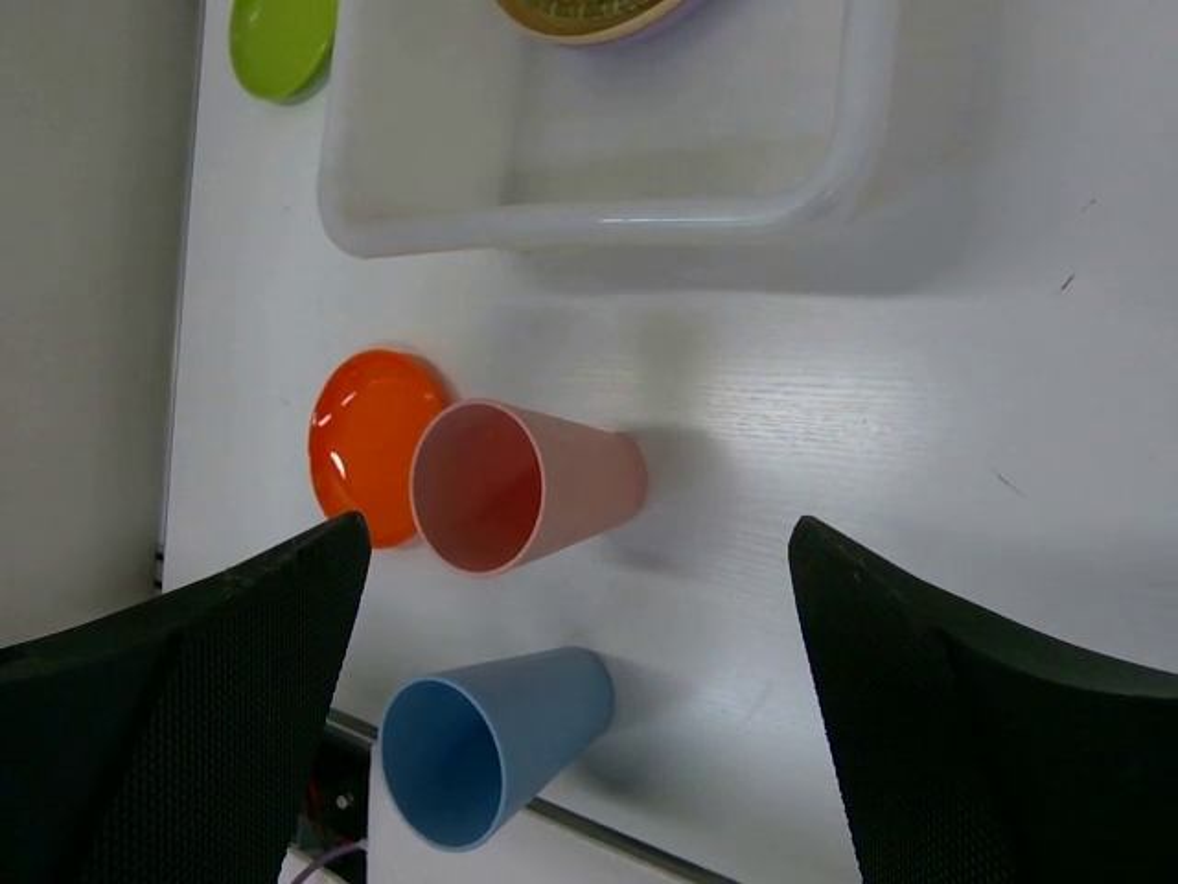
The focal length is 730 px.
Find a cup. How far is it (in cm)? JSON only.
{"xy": [508, 741], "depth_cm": 34.8}
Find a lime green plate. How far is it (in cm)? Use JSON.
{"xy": [280, 37], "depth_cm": 63.6}
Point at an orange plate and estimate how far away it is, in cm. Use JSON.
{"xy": [381, 396], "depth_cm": 55.7}
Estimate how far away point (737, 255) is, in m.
0.42
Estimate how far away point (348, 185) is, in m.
0.41
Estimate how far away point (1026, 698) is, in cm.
6.4
